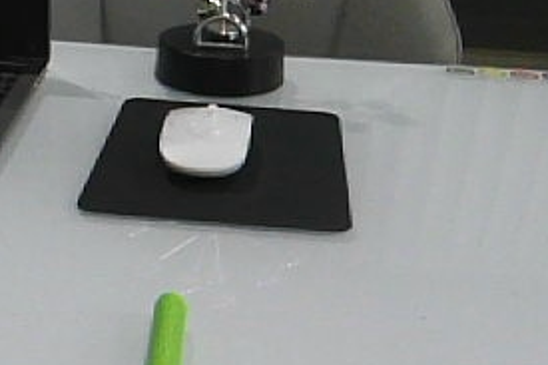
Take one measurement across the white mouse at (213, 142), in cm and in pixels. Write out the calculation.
Physical span ≈ 6.1 cm
Opposite edges: (161, 129), (248, 151)
Span in pixels = sqrt((248 - 161)^2 + (151 - 129)^2) = 90 px
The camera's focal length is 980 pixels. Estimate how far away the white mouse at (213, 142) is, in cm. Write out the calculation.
Distance from the camera = focal length * physical span / span in pixels = 980 * 6.1 / 90 = 66.4 cm
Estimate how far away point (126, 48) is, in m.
0.871
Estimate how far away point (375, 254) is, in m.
0.552
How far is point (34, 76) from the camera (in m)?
0.762
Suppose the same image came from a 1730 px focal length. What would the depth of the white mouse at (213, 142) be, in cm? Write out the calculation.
Distance from the camera = focal length * physical span / span in pixels = 1730 * 6.1 / 90 = 117.3 cm
